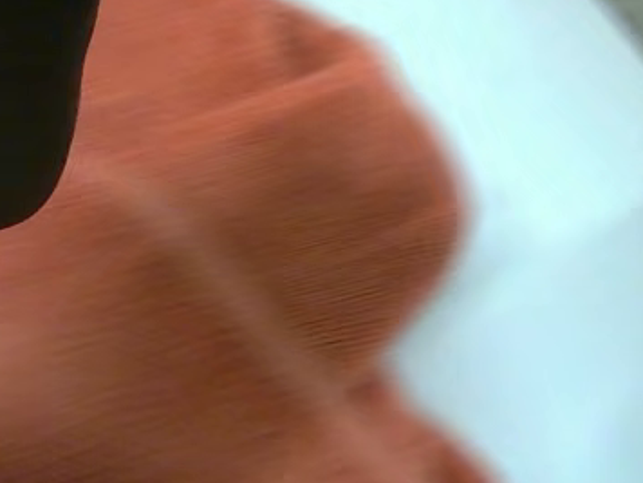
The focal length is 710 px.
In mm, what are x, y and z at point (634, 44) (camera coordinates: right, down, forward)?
(288, -180, 617)

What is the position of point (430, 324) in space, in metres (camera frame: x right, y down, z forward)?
(0.047, 0.035, 0.305)

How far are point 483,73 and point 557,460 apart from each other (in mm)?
239

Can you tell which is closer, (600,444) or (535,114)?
(600,444)

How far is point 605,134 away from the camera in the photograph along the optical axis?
0.483 m

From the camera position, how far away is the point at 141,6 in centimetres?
31.6

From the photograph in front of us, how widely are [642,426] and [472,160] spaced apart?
0.158m

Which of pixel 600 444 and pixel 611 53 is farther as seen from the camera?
pixel 611 53

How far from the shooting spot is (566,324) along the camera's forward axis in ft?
1.151

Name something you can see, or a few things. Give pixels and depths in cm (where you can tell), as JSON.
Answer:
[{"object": "towel", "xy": [93, 378]}, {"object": "bare table", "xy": [580, 288], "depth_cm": 37.2}]

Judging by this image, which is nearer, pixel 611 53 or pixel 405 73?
pixel 405 73

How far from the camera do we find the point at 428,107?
386 millimetres

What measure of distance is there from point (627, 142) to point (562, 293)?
0.630 ft

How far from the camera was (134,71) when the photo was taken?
0.973 feet

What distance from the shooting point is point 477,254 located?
344 mm

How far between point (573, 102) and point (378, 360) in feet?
0.960

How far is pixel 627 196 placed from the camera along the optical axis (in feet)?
1.482

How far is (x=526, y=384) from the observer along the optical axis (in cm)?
31.6
